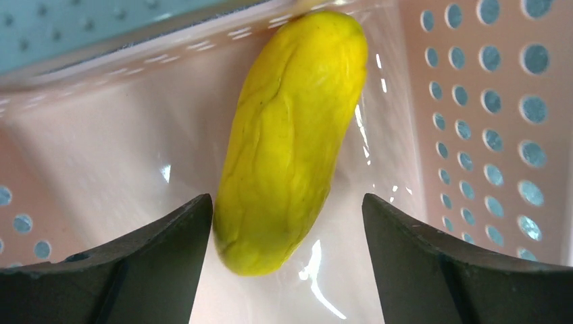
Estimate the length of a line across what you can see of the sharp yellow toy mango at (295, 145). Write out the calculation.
True size ≈ 4.3 cm
Endpoints: (232, 125), (336, 159)
Apparent size = sqrt((336 - 232)^2 + (159 - 125)^2) = 109 px
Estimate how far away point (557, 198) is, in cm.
8.7
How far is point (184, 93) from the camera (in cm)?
13.6
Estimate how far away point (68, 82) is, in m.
0.105
